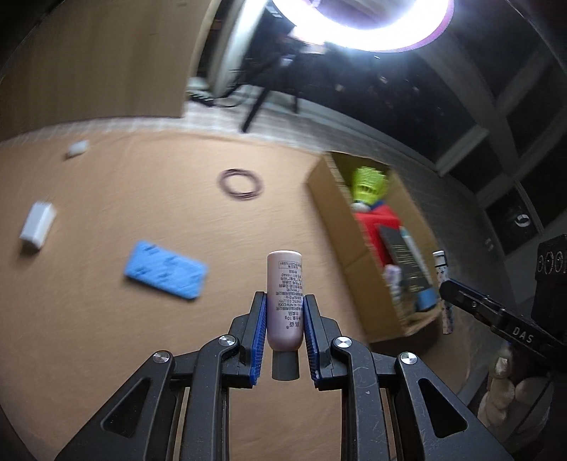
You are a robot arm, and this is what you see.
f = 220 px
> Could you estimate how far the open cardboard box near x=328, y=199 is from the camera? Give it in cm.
27.3
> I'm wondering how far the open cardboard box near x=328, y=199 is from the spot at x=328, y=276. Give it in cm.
9.7
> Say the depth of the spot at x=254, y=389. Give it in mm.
167
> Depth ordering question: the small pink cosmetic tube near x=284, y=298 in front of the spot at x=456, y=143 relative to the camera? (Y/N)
Y
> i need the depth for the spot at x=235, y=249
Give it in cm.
23.0
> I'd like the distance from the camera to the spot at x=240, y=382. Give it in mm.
63
